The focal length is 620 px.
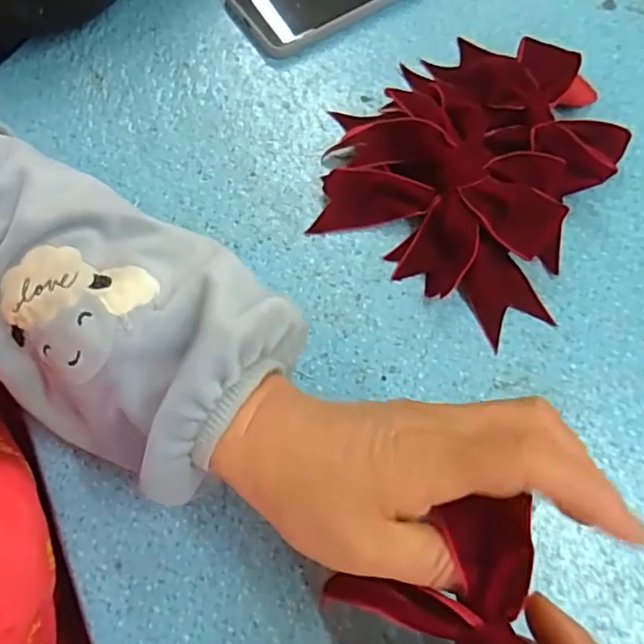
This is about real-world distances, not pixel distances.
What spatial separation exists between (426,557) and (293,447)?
0.063 m

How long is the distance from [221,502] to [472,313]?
170 mm

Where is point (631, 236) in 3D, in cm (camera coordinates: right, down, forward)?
(18.3, -5.3, 37.8)

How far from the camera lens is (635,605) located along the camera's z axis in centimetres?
31.0

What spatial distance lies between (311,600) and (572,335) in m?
0.198

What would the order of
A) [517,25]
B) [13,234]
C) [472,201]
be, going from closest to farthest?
1. [13,234]
2. [472,201]
3. [517,25]

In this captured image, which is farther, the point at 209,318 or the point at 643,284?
the point at 643,284

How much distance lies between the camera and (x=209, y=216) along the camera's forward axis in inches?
14.60

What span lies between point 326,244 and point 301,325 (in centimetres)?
8.8

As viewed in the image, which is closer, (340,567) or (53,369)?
(340,567)

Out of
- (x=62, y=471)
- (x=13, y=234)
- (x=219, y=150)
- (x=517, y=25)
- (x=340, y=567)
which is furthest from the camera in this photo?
(x=517, y=25)

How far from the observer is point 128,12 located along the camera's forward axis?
42.7 centimetres

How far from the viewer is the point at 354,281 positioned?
0.360m

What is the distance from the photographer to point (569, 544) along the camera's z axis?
316 millimetres

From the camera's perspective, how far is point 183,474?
27.0 centimetres

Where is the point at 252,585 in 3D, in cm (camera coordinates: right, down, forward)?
(-3.4, 12.4, 30.3)

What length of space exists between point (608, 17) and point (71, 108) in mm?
384

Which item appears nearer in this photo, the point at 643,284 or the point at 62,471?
the point at 62,471

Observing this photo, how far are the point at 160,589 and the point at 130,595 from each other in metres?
0.014

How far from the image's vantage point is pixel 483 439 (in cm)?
22.5

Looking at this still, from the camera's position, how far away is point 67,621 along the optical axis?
1.102 feet

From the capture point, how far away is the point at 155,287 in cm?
27.1

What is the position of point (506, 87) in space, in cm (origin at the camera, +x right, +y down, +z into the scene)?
(11.4, -14.7, 38.3)
